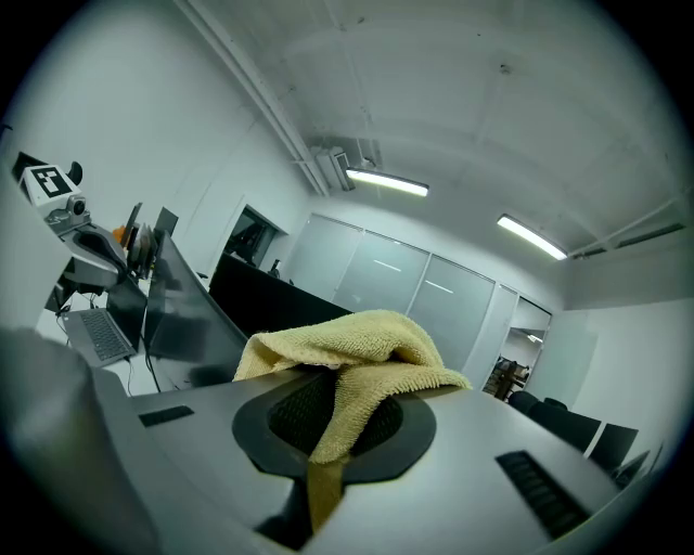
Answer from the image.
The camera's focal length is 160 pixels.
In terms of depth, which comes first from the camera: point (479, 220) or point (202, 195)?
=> Point (202, 195)
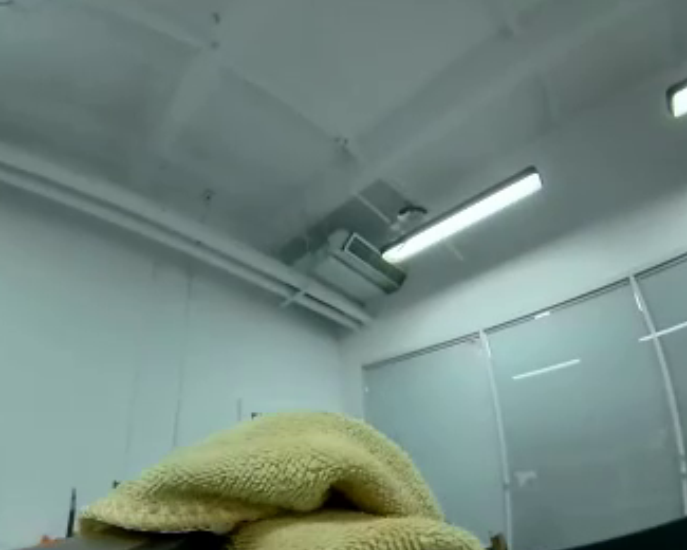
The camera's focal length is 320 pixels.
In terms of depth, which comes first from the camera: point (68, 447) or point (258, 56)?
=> Point (68, 447)
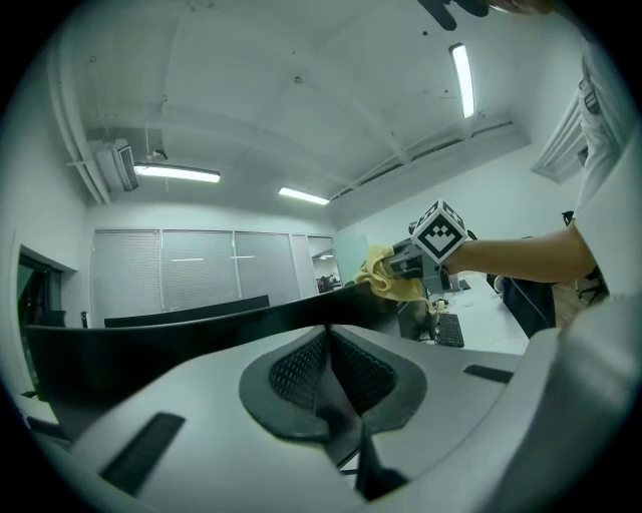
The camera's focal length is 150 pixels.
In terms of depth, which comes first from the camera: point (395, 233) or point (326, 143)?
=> Point (326, 143)
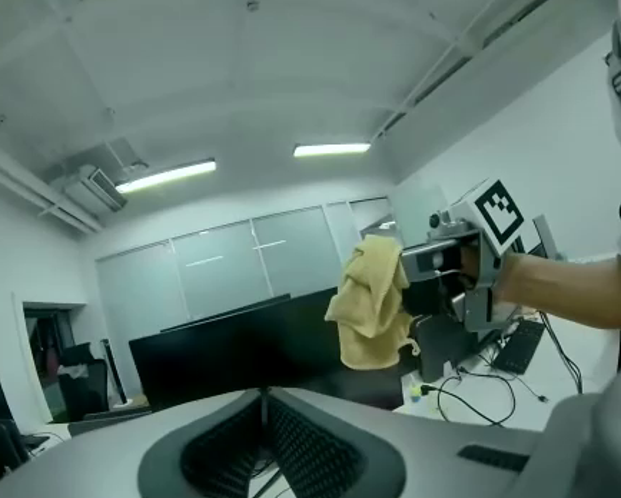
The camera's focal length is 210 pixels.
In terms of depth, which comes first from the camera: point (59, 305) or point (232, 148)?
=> Point (59, 305)
